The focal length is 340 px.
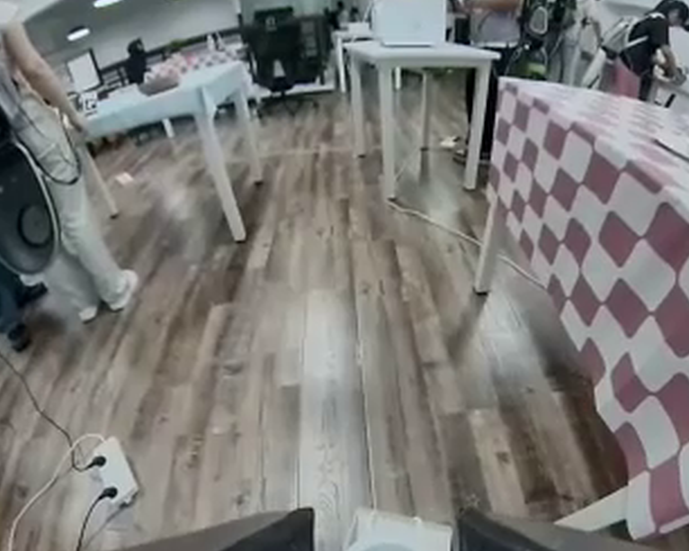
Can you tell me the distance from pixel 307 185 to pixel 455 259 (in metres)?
1.129

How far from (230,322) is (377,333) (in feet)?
1.894

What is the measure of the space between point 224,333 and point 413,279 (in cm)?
77.3

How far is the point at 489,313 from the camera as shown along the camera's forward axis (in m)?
1.184

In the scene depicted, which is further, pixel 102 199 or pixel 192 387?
pixel 102 199

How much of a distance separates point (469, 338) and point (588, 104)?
0.785 meters

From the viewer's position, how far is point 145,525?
28.84 inches

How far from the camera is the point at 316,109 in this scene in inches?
146.15

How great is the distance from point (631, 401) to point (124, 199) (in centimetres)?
314.2

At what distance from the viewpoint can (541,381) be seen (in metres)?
0.938

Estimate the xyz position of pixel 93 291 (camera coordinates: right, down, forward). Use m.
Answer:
(-1.193, 0.028, 1.467)

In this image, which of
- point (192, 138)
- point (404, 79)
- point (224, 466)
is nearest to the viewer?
point (224, 466)

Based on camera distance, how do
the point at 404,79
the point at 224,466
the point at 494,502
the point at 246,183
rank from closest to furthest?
1. the point at 494,502
2. the point at 224,466
3. the point at 246,183
4. the point at 404,79

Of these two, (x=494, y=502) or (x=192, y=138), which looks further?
(x=192, y=138)

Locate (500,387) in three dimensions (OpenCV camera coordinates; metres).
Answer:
(0.485, 0.338, 0.943)

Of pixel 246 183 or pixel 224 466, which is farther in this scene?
pixel 246 183

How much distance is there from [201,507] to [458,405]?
0.796 meters

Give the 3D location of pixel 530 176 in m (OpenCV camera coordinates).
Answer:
(0.422, -0.245, 0.730)

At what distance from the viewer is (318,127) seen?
314.2 cm

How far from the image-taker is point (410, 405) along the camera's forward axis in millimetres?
940

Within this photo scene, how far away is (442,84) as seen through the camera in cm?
443.4

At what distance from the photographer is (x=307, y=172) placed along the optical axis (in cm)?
233.6

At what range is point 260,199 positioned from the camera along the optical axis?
210.5 cm
